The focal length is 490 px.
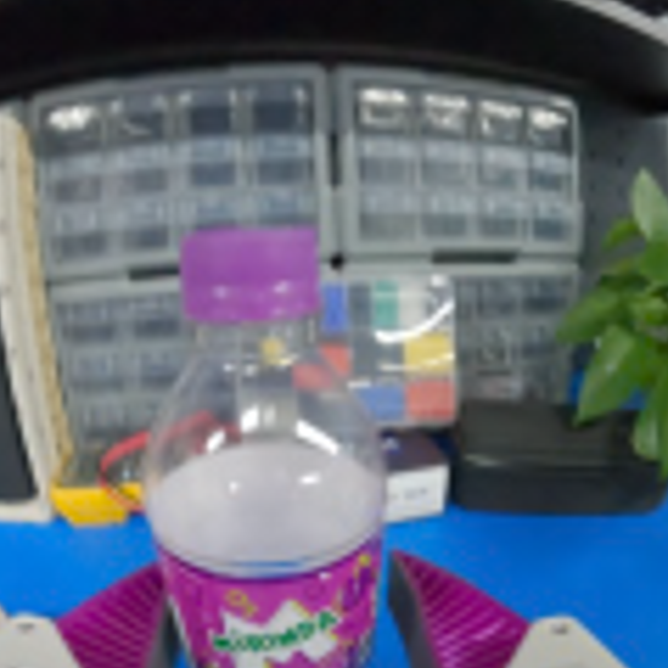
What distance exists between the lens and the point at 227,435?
89 millimetres

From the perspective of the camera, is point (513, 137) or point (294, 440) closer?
point (294, 440)

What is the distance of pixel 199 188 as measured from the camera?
0.41 m

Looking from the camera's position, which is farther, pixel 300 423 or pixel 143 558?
pixel 143 558

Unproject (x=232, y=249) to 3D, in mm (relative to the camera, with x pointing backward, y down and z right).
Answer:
(-88, -16, -18)

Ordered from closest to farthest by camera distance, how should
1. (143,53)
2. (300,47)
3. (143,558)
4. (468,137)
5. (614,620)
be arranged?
(614,620) < (143,558) < (468,137) < (143,53) < (300,47)

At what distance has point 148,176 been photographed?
1.306ft

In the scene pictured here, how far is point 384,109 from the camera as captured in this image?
42.1 centimetres

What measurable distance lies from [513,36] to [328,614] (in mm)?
545

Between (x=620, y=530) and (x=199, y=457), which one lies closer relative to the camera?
(x=199, y=457)

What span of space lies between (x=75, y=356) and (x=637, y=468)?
513mm

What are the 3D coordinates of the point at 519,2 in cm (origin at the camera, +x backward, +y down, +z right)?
(-32.2, -28.2, 16.4)

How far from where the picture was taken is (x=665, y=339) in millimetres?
356

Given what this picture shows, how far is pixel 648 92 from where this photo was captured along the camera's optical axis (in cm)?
53.6

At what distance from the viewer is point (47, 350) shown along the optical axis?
1.265 ft

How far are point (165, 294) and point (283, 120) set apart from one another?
0.19m

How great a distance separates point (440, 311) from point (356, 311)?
0.08 meters

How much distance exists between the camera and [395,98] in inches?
16.51

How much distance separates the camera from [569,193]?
0.48m

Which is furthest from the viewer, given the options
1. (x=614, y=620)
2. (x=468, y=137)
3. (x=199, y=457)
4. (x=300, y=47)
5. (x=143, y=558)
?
(x=300, y=47)

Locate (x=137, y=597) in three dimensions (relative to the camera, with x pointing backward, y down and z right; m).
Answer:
(-0.108, 0.069, -0.050)

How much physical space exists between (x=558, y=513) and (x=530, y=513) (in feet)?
0.09

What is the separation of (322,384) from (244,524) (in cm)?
3.2
